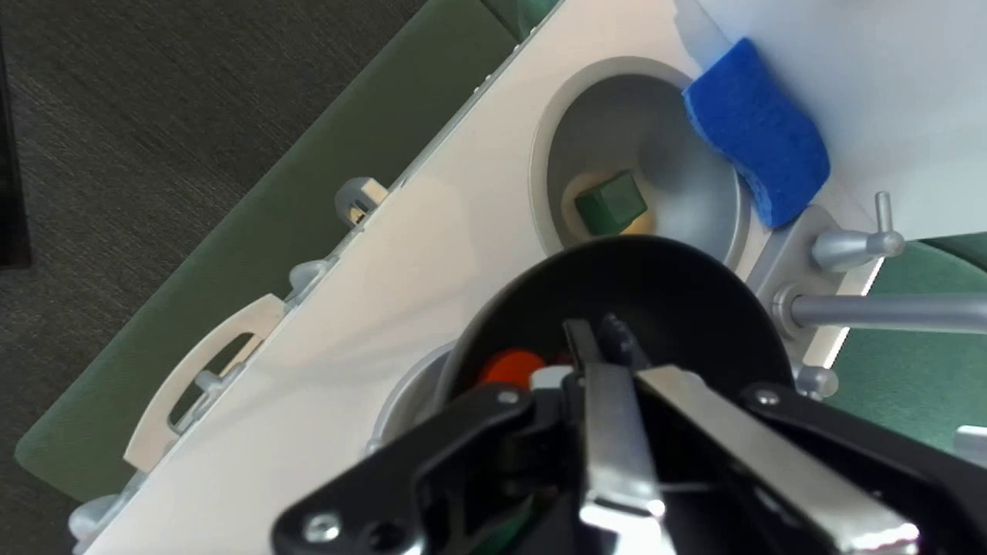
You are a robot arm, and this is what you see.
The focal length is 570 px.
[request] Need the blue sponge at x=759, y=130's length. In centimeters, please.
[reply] 11.0 centimeters
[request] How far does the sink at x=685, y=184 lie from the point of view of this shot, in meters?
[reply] 0.392 meters
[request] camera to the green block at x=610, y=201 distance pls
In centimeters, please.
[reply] 37.7 centimeters
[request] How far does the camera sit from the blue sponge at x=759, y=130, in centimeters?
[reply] 35.4 centimeters
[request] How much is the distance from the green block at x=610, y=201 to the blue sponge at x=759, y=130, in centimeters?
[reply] 10.0 centimeters
